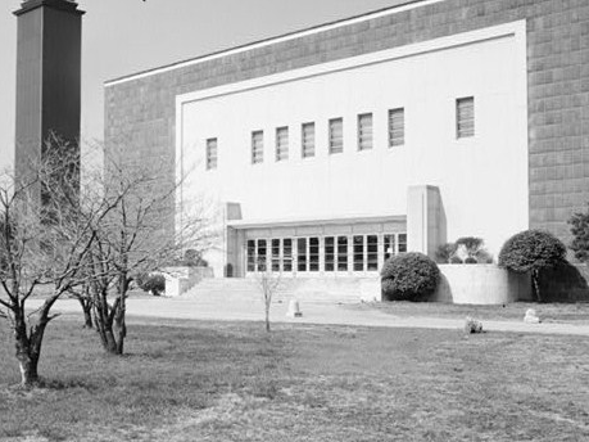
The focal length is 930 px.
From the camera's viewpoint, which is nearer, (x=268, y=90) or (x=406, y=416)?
(x=406, y=416)

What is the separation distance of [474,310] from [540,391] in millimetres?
17264

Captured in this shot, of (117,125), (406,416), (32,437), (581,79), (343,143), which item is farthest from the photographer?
(117,125)

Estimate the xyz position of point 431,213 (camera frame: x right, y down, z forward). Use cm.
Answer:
(497, -30, 3514)

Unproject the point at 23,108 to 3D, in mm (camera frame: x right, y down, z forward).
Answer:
(-16162, -6682, 53832)

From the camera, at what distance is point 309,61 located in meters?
40.1

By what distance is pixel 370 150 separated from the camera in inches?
1493

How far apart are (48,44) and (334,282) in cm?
2679

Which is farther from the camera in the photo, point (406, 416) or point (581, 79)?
point (581, 79)

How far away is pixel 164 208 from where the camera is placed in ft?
62.3

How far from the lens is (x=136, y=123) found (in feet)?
157

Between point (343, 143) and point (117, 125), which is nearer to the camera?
point (343, 143)

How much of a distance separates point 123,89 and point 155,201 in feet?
111

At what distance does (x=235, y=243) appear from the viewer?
42.5 m

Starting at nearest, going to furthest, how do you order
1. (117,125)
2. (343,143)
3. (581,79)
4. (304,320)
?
(304,320), (581,79), (343,143), (117,125)

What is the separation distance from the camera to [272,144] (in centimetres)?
4163

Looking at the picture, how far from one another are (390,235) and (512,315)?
11.3m

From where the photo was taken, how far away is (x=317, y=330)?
67.2 ft

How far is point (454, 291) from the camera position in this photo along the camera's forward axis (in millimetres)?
32336

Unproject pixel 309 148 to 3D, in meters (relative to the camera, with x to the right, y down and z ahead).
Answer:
(0.64, -3.14, 40.35)

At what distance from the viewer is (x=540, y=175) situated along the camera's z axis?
32551 mm

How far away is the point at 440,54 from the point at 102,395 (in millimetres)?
27673

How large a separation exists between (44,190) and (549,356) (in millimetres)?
12234
